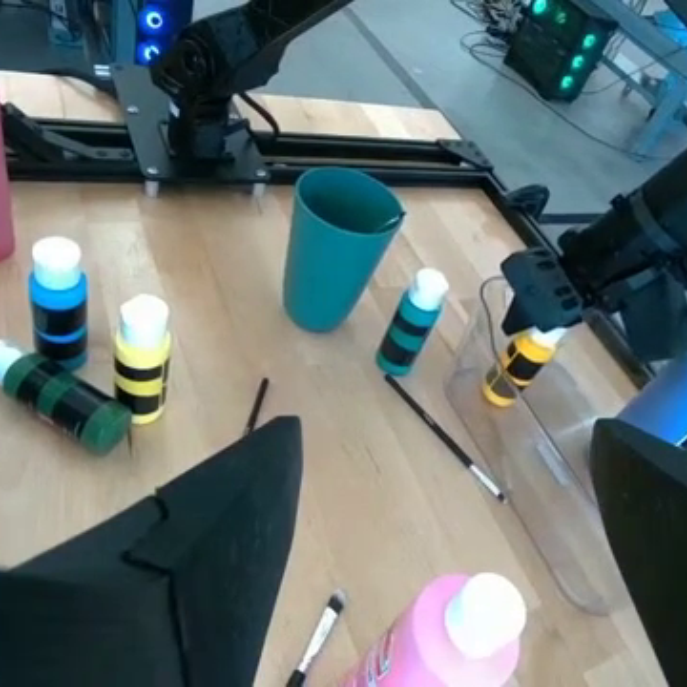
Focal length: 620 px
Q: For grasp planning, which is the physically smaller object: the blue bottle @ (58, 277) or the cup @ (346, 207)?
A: the blue bottle
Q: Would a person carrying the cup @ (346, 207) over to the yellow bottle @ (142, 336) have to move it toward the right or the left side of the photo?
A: left
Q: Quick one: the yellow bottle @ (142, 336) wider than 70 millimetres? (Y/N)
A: N
